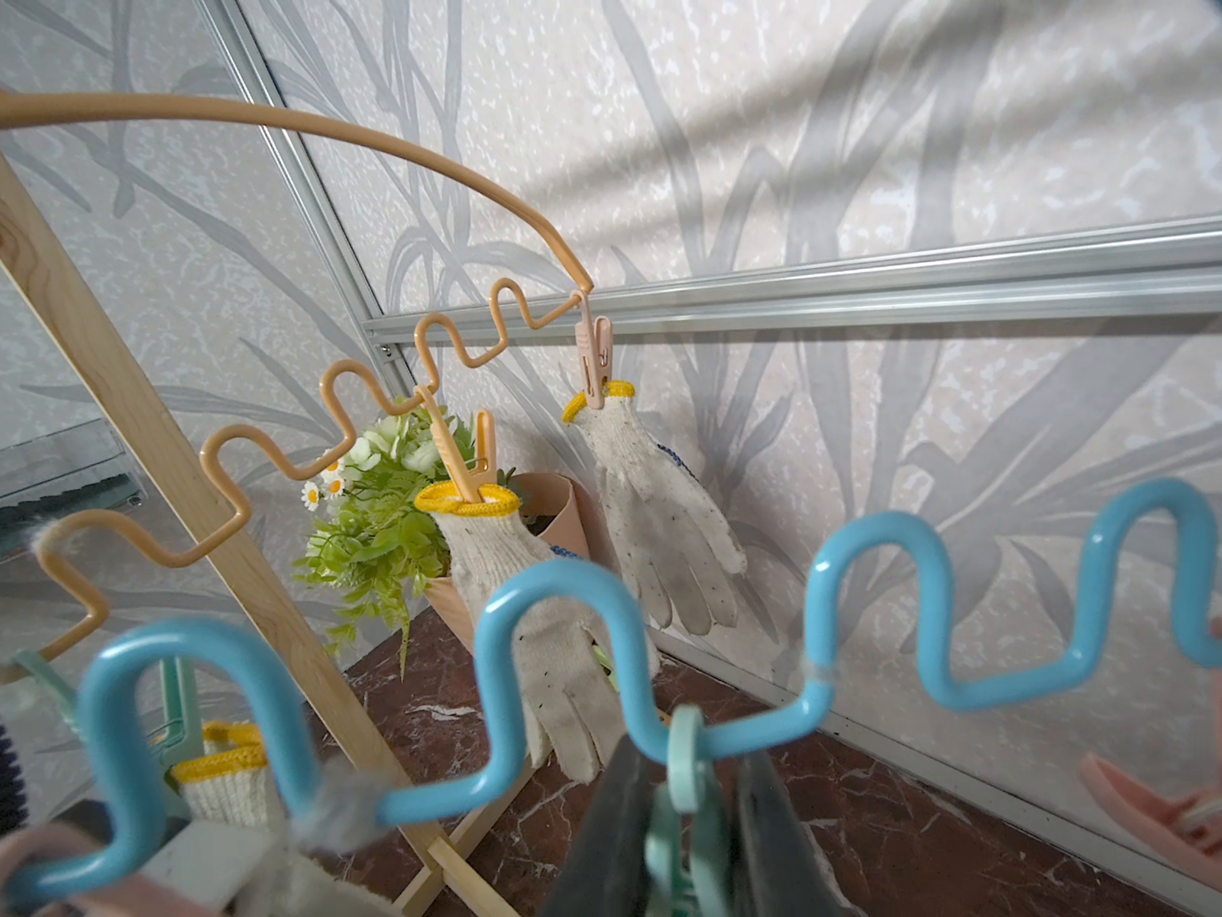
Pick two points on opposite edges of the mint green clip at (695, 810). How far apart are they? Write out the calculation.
Real span ≈ 1.1 cm
Edge pixels: (652, 812), (725, 810)
Apparent span = √((725 − 652)² + (812 − 810)²) = 73 px
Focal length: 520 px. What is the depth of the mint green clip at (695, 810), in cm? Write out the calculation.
Depth = focal length × real span ÷ apparent span = 520 × 1.1 ÷ 73 = 7.8 cm
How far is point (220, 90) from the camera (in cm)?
61.4
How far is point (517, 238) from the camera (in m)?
0.499
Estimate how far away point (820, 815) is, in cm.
42.8
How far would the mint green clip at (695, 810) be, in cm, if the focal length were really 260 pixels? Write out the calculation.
Depth = focal length × real span ÷ apparent span = 260 × 1.1 ÷ 73 = 3.9 cm
